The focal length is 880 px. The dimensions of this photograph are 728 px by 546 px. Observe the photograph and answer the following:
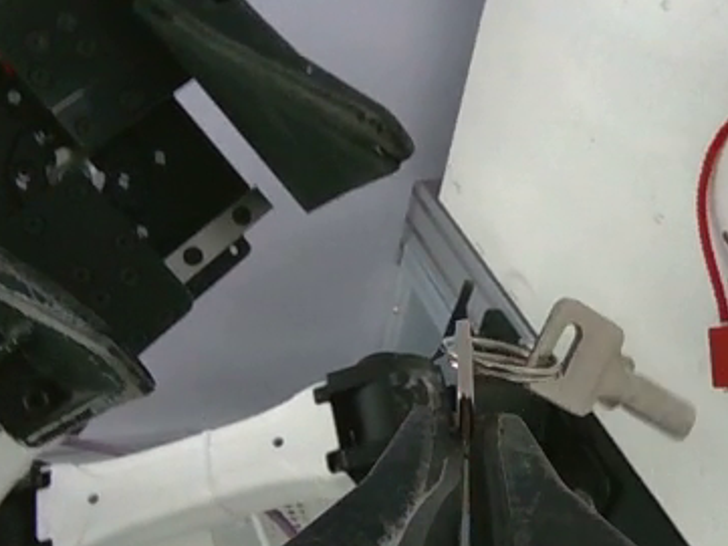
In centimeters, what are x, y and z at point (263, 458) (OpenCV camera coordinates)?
(-6.0, 11.4, 54.4)

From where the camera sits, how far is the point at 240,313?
0.86 m

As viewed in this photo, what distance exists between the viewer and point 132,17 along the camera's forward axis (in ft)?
0.86

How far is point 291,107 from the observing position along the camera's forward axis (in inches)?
8.91

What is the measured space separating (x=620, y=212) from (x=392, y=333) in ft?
1.35

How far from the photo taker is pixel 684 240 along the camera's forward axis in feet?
1.53

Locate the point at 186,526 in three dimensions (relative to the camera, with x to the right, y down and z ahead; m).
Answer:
(-0.108, 0.159, 0.558)

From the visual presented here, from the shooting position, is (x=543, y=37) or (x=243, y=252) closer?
(x=243, y=252)

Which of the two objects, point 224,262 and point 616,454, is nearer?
point 224,262

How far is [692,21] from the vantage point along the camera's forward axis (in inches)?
18.14

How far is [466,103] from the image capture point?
73.6 centimetres

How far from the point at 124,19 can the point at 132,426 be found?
2.280 feet

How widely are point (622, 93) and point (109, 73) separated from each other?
13.91 inches

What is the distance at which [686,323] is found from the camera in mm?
464

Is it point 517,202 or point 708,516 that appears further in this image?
point 517,202

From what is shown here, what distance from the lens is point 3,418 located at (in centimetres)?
23.5

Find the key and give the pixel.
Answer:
(587,371)

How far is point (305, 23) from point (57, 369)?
538mm
